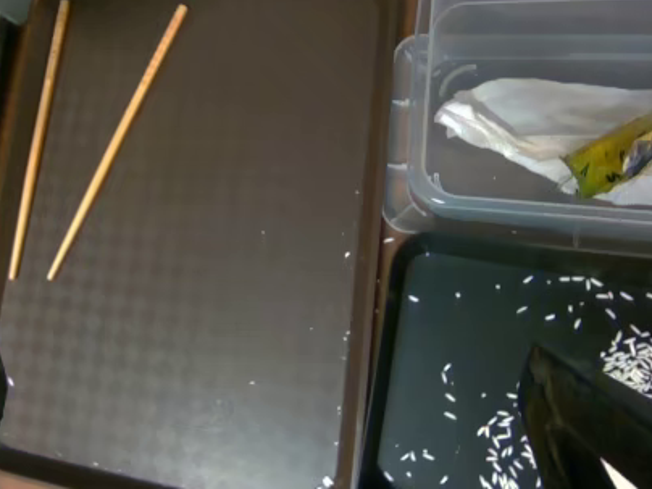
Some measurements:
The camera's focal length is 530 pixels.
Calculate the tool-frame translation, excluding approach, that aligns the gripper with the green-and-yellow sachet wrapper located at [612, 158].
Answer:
right 197 mm, down 30 mm
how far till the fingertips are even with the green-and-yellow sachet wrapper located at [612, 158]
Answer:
approximately 200 mm
